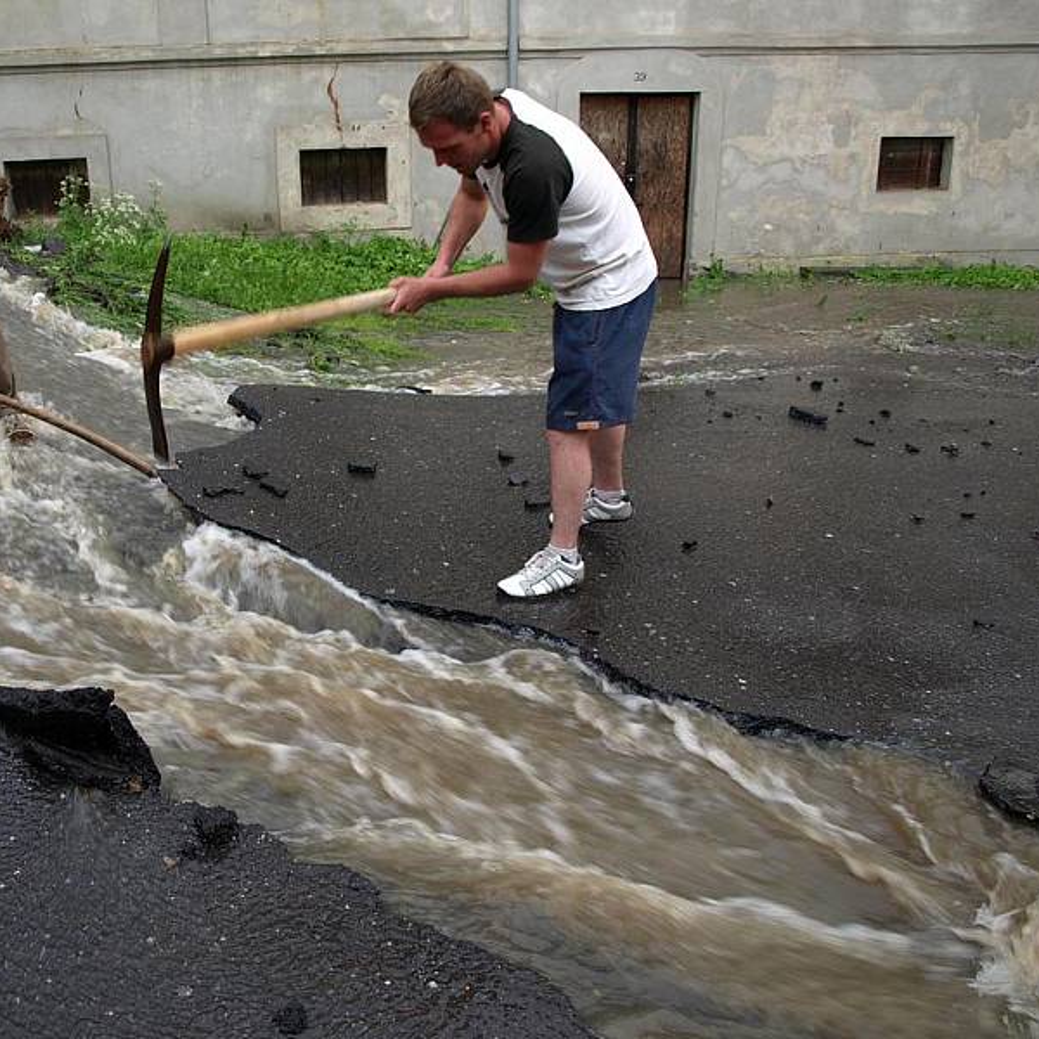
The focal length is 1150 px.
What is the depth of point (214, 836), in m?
2.809
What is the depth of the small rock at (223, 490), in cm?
535.5
